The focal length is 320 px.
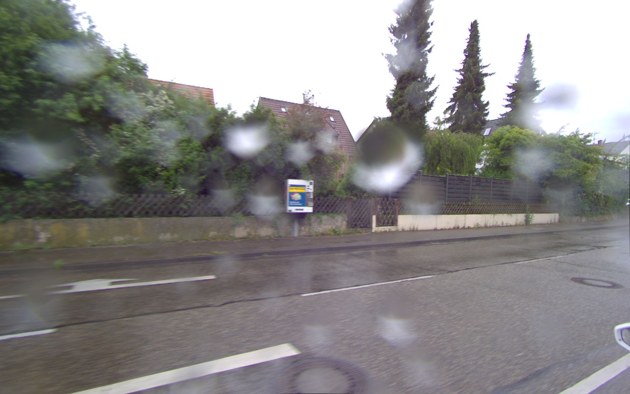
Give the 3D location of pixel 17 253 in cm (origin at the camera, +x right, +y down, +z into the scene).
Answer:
(-668, 115, 721)

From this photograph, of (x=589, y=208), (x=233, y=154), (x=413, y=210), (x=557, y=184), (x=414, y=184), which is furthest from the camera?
(x=589, y=208)

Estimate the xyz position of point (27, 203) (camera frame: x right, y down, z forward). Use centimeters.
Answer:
(-666, 8, 743)

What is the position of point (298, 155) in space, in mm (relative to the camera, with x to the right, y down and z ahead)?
(-662, -1434, 11068)

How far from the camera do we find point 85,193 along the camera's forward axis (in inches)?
321

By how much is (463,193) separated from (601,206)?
1600 cm

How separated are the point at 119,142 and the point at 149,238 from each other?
246 centimetres

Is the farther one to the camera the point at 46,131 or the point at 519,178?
the point at 519,178

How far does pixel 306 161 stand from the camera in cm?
1151

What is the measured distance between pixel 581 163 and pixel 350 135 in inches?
804

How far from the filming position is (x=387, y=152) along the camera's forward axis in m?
17.3

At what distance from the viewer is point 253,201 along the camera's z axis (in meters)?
10.1

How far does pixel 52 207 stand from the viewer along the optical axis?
7654mm

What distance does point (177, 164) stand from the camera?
9038 millimetres

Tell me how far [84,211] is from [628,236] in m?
19.9

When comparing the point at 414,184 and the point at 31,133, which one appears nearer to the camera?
the point at 31,133

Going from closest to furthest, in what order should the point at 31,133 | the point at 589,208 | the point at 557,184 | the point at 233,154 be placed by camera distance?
the point at 31,133 → the point at 233,154 → the point at 557,184 → the point at 589,208

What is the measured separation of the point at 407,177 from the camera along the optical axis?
48.1 feet

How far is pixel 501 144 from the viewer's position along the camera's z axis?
72.4 feet

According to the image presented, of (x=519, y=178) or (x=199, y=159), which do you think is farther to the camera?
(x=519, y=178)

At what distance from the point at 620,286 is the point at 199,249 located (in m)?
9.43

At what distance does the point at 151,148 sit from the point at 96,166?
57.6 inches

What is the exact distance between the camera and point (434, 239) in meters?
11.3
